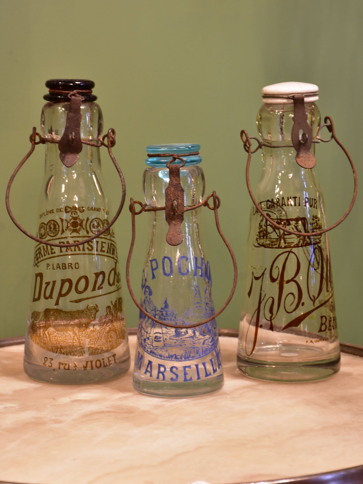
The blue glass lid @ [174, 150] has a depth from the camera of 73.0cm.
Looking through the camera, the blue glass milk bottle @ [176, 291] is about 74.7cm away.
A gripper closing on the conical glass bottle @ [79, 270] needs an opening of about 7.6cm.
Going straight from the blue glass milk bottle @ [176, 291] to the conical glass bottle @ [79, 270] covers 9.9cm.
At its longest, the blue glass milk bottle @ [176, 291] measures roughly 21.9cm.
